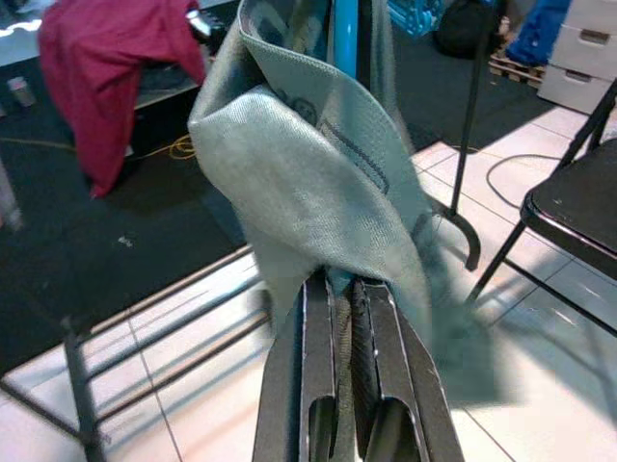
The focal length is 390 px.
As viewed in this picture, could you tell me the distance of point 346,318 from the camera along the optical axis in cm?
8.8

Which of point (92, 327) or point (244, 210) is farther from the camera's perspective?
point (92, 327)

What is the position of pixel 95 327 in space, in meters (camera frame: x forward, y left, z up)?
(1.015, 0.560, -0.258)

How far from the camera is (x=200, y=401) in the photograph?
873 mm

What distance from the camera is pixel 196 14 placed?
1.300 m

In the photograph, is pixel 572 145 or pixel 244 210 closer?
pixel 244 210

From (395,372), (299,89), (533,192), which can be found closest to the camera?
(395,372)

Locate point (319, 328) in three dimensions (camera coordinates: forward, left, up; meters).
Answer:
(0.075, -0.002, -0.019)

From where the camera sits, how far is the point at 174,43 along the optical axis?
1277mm

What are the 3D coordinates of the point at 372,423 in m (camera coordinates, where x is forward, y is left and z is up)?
(0.072, -0.011, -0.036)

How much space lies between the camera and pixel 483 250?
3.484 ft

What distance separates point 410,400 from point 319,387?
15 millimetres

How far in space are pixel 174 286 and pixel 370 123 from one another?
3.528ft

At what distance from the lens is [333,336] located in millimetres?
73

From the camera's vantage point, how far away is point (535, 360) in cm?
86.5

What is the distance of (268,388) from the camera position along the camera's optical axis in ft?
0.230

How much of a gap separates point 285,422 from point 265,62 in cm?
8.1

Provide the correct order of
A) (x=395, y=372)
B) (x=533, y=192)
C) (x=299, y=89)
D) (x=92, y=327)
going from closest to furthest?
(x=395, y=372)
(x=299, y=89)
(x=533, y=192)
(x=92, y=327)

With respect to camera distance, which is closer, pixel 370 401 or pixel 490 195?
pixel 370 401

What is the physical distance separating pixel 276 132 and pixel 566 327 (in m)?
1.051

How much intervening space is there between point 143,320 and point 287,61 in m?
1.061

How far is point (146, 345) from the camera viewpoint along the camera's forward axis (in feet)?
3.128
